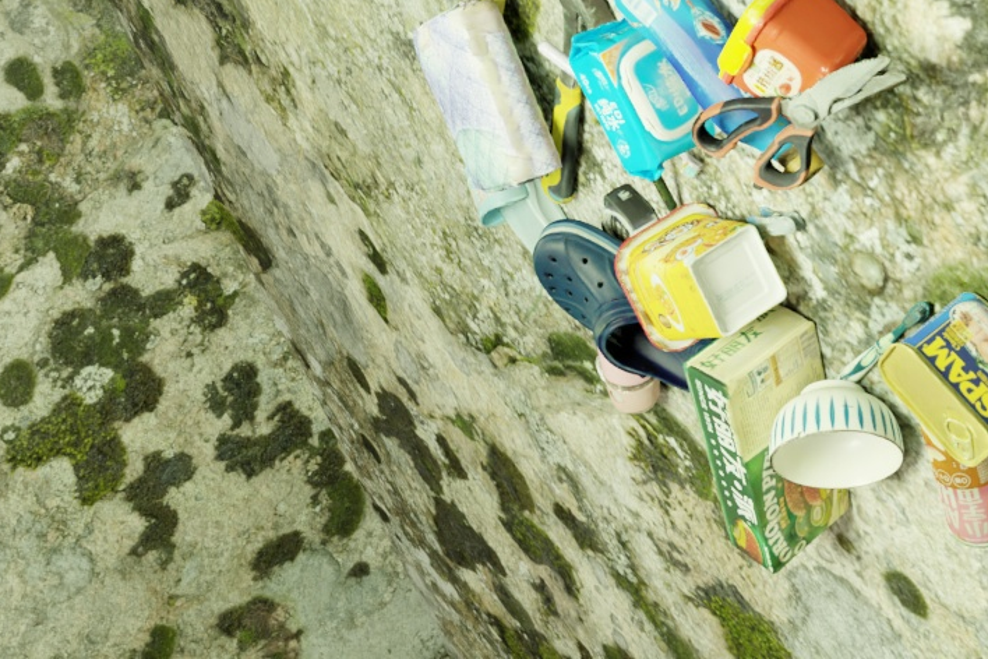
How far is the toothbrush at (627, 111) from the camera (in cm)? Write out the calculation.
Opposite edges: (537, 40), (692, 148)
Physical size parallel to the image plane ≈ 17.3 cm
Size in the image = √((692 − 537)² + (148 − 40)²) = 189 px
Focal length ≈ 1280 px
Distance from the camera = focal length × physical size ÷ size in the image = 1280 × 17.3 ÷ 189 = 117.2 cm
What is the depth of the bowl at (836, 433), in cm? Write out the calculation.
Opposite edges: (770, 437), (902, 437)
Physical size parallel to the image plane ≈ 11.6 cm
Size in the image = 902 − 770 = 132 px
Distance from the camera = focal length × physical size ÷ size in the image = 1280 × 11.6 ÷ 132 = 112.5 cm
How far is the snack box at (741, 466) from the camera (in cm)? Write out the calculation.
Opposite edges: (744, 327), (802, 549)
Physical size parallel to the image plane ≈ 21.5 cm
Size in the image = √((802 − 744)² + (549 − 327)²) = 229 px
Distance from the camera = focal length × physical size ÷ size in the image = 1280 × 21.5 ÷ 229 = 120.2 cm
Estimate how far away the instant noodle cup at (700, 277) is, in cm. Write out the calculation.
Opposite edges: (632, 307), (762, 239)
Physical size parallel to the image plane ≈ 13.1 cm
Size in the image = √((762 − 632)² + (307 − 239)²) = 147 px
Distance from the camera = focal length × physical size ÷ size in the image = 1280 × 13.1 ÷ 147 = 114.1 cm
